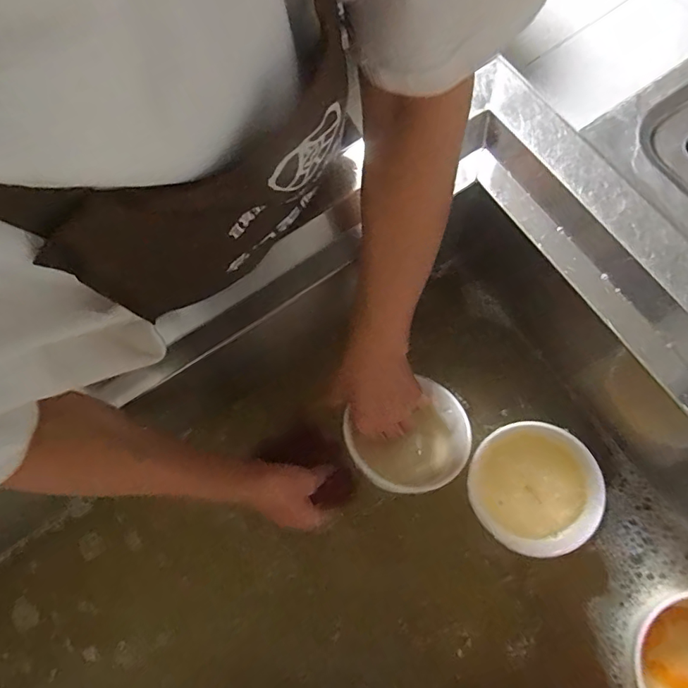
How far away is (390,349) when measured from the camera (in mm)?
408

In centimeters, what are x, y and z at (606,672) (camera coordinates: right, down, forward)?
(23.1, 29.0, 41.5)

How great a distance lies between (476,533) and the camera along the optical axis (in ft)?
1.534

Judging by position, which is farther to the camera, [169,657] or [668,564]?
[169,657]

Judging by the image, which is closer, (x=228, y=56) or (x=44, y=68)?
(x=44, y=68)

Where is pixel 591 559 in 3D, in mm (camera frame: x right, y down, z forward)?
(238, 207, 453)

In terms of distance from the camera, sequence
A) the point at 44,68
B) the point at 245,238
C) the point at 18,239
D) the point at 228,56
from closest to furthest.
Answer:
1. the point at 44,68
2. the point at 228,56
3. the point at 18,239
4. the point at 245,238

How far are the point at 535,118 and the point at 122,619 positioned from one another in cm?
61.8

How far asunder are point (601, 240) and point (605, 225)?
1.2cm

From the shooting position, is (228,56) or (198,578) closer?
(228,56)

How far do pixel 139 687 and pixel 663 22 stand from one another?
2038 mm

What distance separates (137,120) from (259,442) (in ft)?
1.446

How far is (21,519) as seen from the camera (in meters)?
0.513

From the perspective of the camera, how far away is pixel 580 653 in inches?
16.74

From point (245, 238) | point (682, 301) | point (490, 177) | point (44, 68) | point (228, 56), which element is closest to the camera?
point (44, 68)

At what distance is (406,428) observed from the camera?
480mm

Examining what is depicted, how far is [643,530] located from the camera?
44.2 centimetres

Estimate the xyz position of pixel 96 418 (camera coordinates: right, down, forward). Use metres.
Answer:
(-0.174, 0.052, 0.332)

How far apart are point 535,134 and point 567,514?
36.0 centimetres

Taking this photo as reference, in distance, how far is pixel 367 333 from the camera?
1.299 ft

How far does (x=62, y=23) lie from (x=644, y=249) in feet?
1.272

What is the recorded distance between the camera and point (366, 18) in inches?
8.21

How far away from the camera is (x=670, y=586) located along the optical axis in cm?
41.7
